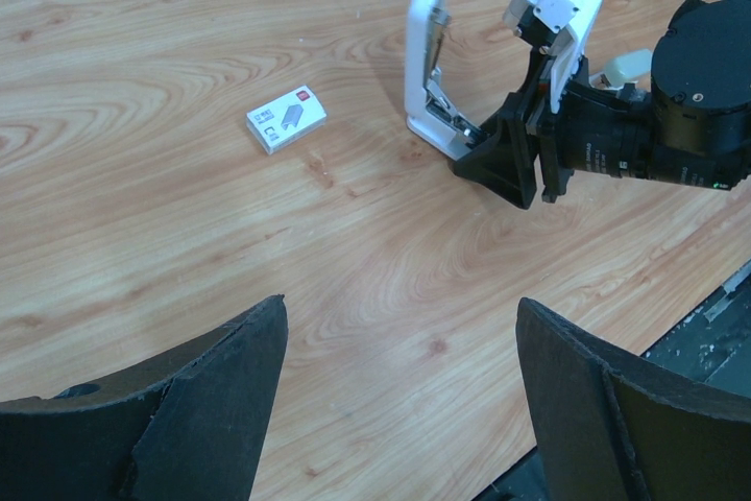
I need the length of the small white box @ (282, 120).
56 mm
I'm curious how wide the small white box @ (282, 120) is.
34 mm
Along the viewing direction, how far away is the small white box @ (282, 120)?
338 mm
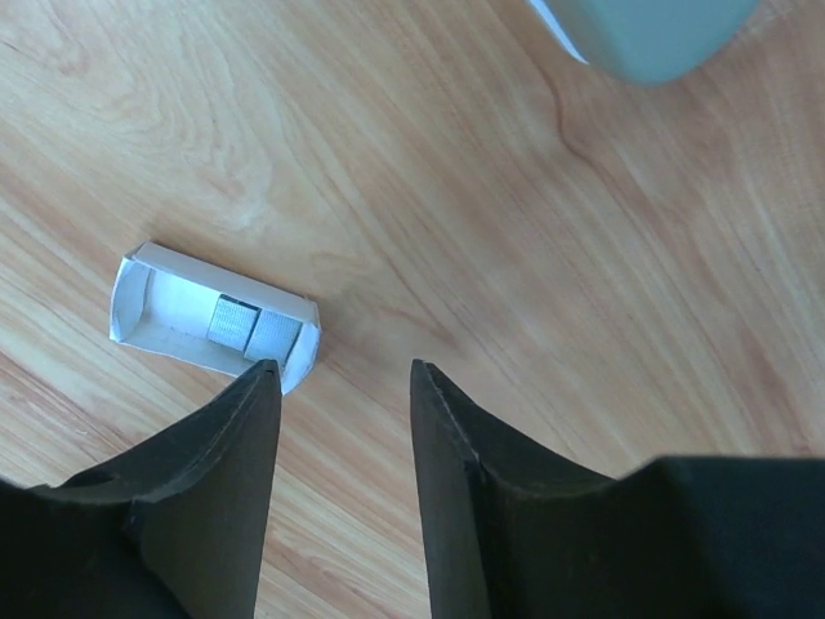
Along the viewing direction, how far away is the small white box @ (200, 315)?
171 mm
